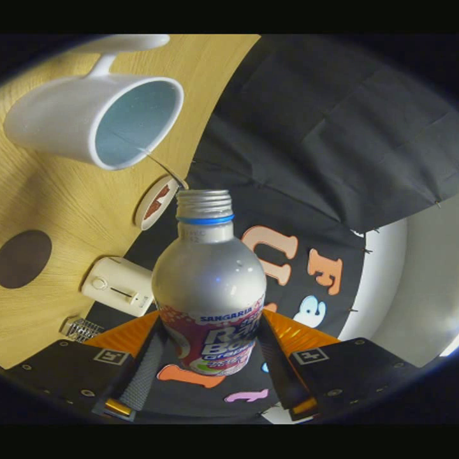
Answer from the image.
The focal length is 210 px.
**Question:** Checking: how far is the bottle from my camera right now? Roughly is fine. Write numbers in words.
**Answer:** Nine centimetres.

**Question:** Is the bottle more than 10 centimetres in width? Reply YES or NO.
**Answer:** NO.

